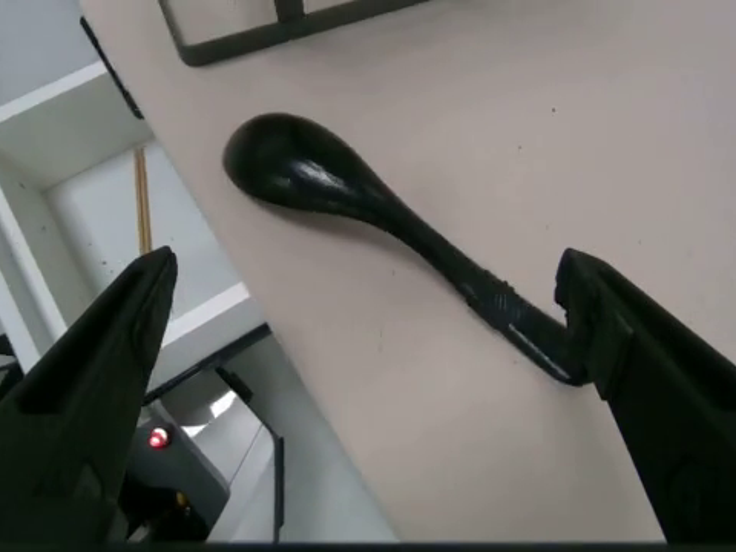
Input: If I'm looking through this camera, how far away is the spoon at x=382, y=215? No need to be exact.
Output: 0.17 m
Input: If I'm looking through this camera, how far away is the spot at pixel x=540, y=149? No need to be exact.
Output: 0.21 m
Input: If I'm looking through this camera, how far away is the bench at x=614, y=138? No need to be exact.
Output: 0.21 m
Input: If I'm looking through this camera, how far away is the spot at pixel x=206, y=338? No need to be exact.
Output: 0.50 m
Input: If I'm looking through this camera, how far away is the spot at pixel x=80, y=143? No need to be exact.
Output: 0.59 m
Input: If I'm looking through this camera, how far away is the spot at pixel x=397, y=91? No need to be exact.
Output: 0.21 m
